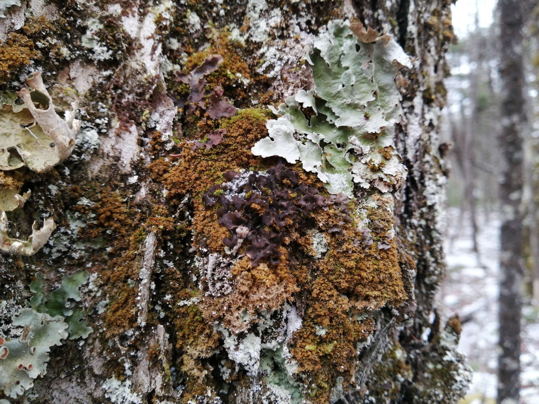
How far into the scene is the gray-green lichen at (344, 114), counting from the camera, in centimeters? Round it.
16
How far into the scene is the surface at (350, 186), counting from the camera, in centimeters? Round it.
15
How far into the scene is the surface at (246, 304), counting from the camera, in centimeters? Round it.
13
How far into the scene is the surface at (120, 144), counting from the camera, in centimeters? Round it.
14
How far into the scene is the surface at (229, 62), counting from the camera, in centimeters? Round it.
16
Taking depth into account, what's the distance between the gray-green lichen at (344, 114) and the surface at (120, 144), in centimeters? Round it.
10
